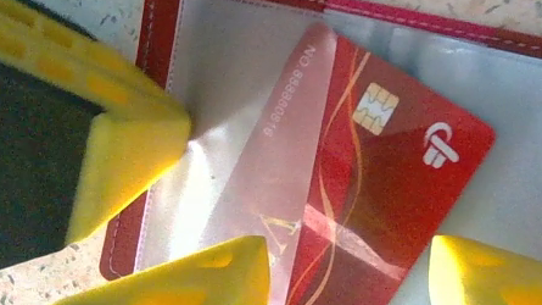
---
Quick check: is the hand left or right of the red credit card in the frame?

left

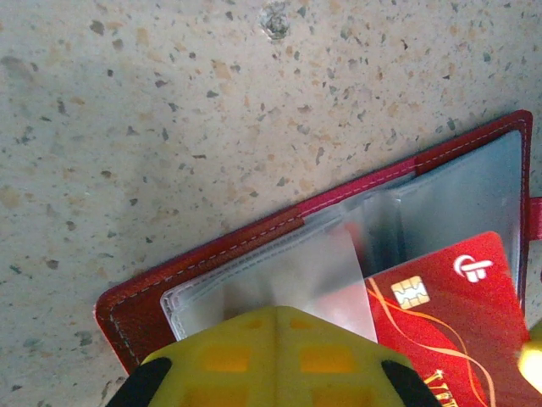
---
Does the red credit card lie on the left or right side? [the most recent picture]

right

